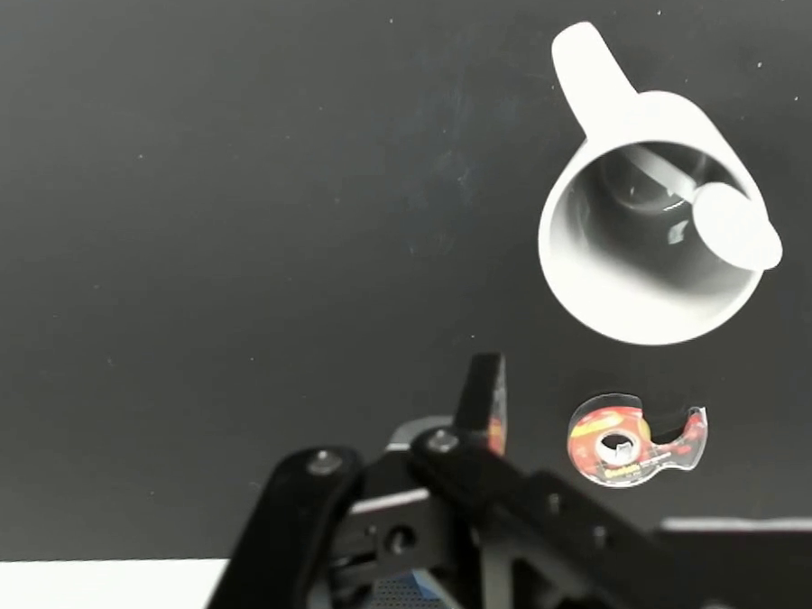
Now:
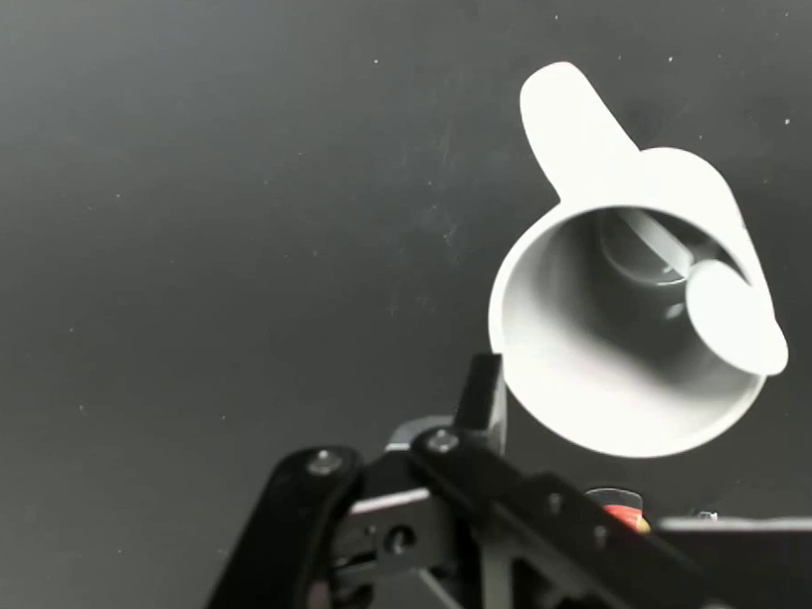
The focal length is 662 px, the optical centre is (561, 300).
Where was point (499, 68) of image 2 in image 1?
[506, 23]
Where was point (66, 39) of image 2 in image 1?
[86, 6]
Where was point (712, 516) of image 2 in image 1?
[700, 418]
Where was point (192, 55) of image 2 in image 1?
[214, 19]
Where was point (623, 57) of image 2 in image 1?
[618, 11]
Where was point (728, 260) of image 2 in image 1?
[729, 180]
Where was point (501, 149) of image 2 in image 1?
[510, 97]
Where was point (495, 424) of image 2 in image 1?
on the gripper
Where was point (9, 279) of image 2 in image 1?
[34, 241]
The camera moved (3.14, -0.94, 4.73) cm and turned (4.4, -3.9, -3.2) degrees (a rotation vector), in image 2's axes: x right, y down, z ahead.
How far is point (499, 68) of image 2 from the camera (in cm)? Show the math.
Match in image 1: (506, 23)
Lens distortion: small
Corrected for the turn = (506, 23) rotated by (-4.4, 3.9, 3.2) degrees = (566, 80)
Disparity in x = 566 − 499 = 67 px
Pixels from centre = 566 − 561 = 5 px
Depth = (focal length × move right − pixels from centre × move ahead) / disparity = (662 × 3.14 − 5 × 4.73) / 67 = (2078.68 − 23.65) / 67 = 2055.03 / 67 = 30.7 cm
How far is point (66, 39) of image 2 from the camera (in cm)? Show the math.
Match in image 1: (86, 6)
Lens distortion: small
Corrected for the turn = (86, 6) rotated by (-4.4, 3.9, 3.2) degrees = (178, 53)
Disparity in x = 178 − 66 = 112 px
Pixels from centre = 178 − 561 = -383 px
Depth = (focal length × move right − pixels from centre × move ahead) / disparity = (662 × 3.14 − (-383) × 4.73) / 112 = (2078.68 − (-1811.59)) / 112 = 3890.27 / 112 = 34.7 cm
